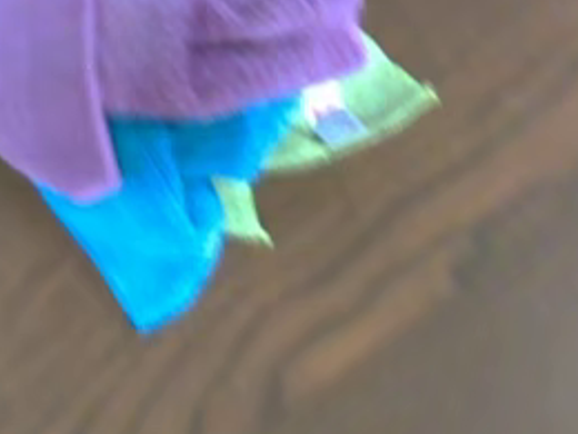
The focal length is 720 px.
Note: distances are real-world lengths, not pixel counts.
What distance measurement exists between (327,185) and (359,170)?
1.7 centimetres

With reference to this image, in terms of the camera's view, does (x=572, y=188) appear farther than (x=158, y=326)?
Yes

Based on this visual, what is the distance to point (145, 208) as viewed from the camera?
315 mm

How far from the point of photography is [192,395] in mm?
325

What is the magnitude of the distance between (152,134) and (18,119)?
6.1cm

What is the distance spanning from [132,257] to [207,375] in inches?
2.55

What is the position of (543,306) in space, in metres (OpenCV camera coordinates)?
(0.114, 0.042, 0.362)

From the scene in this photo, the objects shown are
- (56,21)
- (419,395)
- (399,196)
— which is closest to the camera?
(56,21)

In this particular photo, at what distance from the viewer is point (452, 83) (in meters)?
0.398

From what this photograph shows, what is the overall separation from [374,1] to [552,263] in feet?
0.530

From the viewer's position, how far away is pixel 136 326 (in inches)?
13.03

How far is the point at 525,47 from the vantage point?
0.410 m

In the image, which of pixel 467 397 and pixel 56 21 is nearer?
pixel 56 21

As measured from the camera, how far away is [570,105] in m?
0.401

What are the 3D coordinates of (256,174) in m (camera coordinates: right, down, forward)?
(-0.017, -0.021, 0.366)

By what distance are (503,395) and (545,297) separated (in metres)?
0.051

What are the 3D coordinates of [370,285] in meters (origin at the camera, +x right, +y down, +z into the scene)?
(0.036, 0.033, 0.354)

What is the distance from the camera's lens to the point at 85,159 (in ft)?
0.997

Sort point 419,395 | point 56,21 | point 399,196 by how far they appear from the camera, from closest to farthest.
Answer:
1. point 56,21
2. point 419,395
3. point 399,196

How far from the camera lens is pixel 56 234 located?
0.343 meters

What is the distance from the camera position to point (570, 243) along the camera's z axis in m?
0.374

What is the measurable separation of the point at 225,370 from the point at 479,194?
0.150 metres
